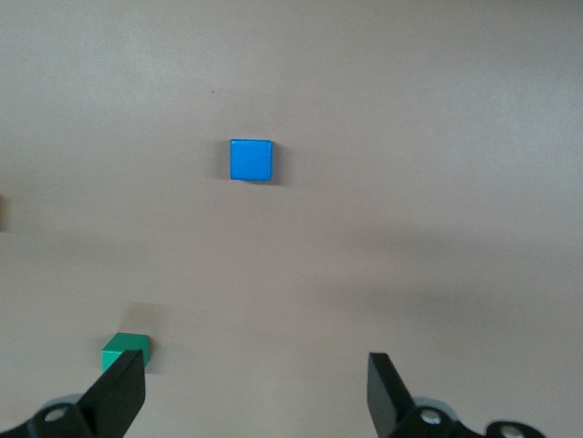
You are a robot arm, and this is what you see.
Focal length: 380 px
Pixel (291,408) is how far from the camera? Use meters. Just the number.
0.603

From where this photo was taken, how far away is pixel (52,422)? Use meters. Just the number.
0.100

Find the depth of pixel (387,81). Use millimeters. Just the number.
498

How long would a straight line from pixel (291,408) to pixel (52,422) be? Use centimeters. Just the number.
56.5

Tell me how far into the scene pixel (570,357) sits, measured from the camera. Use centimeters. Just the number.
58.8

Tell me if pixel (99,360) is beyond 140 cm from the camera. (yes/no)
No

